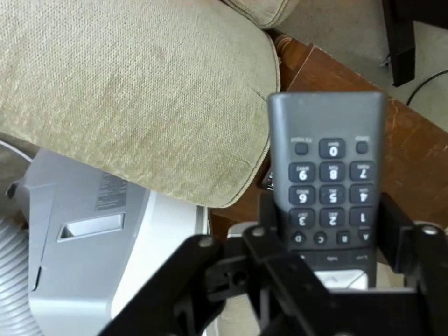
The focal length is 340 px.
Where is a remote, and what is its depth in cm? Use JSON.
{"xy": [327, 124], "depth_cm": 14.0}
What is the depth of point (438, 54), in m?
1.324
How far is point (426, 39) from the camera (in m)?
1.284
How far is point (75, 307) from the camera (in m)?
0.484
